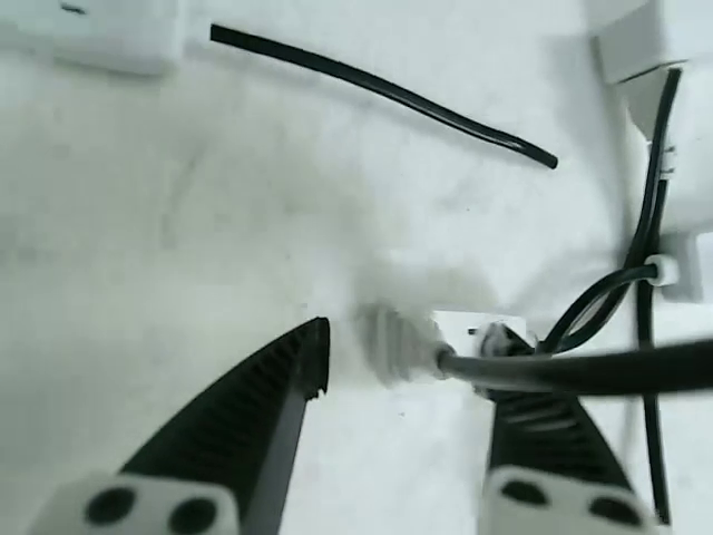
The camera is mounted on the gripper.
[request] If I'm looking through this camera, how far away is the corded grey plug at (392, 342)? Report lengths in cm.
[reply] 17.2
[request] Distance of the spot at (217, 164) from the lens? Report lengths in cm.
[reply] 17.4
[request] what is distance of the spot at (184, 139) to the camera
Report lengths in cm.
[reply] 17.3
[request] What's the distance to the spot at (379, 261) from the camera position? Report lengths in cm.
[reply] 18.2
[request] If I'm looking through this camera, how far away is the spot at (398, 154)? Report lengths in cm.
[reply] 18.3
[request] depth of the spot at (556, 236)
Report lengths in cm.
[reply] 19.0
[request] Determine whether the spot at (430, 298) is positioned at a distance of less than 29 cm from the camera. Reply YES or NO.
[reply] YES
